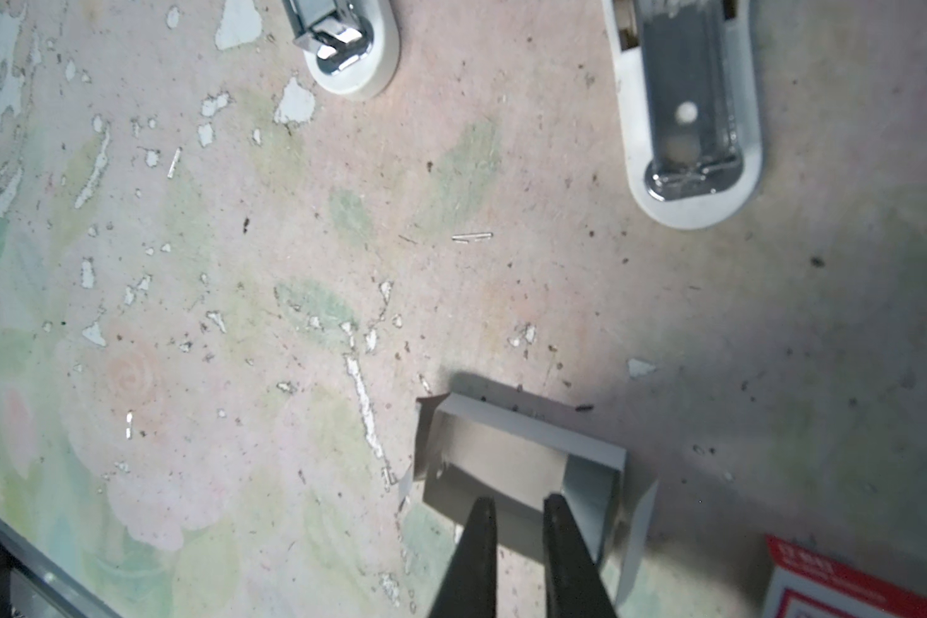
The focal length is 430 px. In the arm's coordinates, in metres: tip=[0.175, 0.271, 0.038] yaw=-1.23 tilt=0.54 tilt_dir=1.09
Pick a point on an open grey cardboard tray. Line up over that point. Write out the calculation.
Open grey cardboard tray: pixel (553, 439)
Spot straight below the gripper: (536, 475)
Gap right in the picture ≈ 0.004 m
Gap up in the picture ≈ 0.008 m
Picture right, in the arm's axes = (cos(yaw), sin(yaw)) = (cos(-1.23), sin(-1.23)) = (0.334, -0.942)
Picture up, in the arm's axes = (-sin(yaw), cos(yaw)) = (0.942, 0.334)
Move = gap right × picture right + gap up × picture up = 0.004 × (0.334, -0.942) + 0.008 × (0.942, 0.334) = (0.009, -0.001) m
New position = tip + move = (0.175, 0.271) + (0.009, -0.001) = (0.184, 0.270) m
Length of the move = √(0.009² + (-0.001)²) = 0.009 m
Lined up before the move (within 0.02 m)? 0.009 < 0.02, so yes
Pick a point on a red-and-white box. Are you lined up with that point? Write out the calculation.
Red-and-white box: pixel (849, 599)
Spot straight below the gripper: (536, 475)
Gap right in the picture ≈ 0.067 m
Gap up in the picture ≈ -0.011 m
Picture right, in the arm's axes = (cos(yaw), sin(yaw)) = (cos(-1.23), sin(-1.23)) = (0.334, -0.942)
Picture up, in the arm's axes = (-sin(yaw), cos(yaw)) = (0.942, 0.334)
Move = gap right × picture right + gap up × picture up = 0.067 × (0.334, -0.942) + (-0.011) × (0.942, 0.334) = (0.012, -0.067) m
New position = tip + move = (0.175, 0.271) + (0.012, -0.067) = (0.187, 0.204) m
Length of the move = √(0.012² + (-0.067)²) = 0.068 m
Lined up (within 0.02 m)? 0.068 ≥ 0.02, so no
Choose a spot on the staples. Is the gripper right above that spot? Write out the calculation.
Staples: pixel (472, 237)
Spot straight below the gripper: (536, 475)
Gap right in the picture ≈ -0.021 m
Gap up in the picture ≈ 0.057 m
Picture right, in the arm's axes = (cos(yaw), sin(yaw)) = (cos(-1.23), sin(-1.23)) = (0.334, -0.942)
Picture up, in the arm's axes = (-sin(yaw), cos(yaw)) = (0.942, 0.334)
Move = gap right × picture right + gap up × picture up = -0.021 × (0.334, -0.942) + 0.057 × (0.942, 0.334) = (0.047, 0.039) m
New position = tip + move = (0.175, 0.271) + (0.047, 0.039) = (0.222, 0.310) m
Length of the move = √(0.047² + 0.039²) = 0.061 m
Lined up (within 0.02 m)? 0.061 ≥ 0.02, so no
